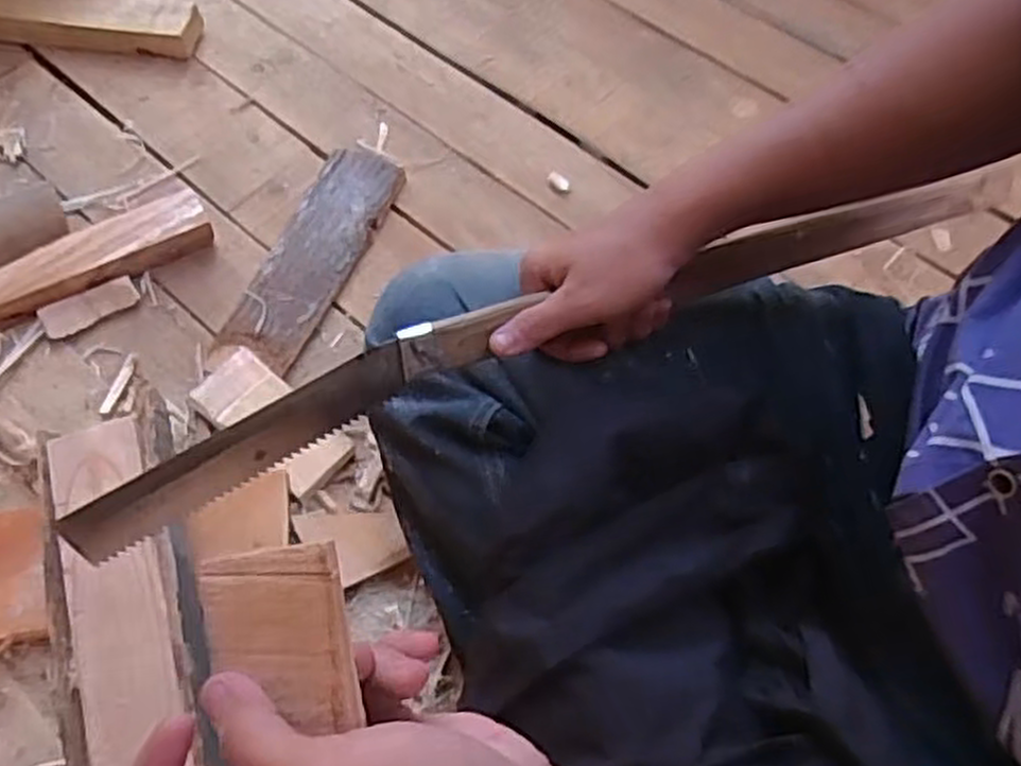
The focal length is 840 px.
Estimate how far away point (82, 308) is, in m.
0.718
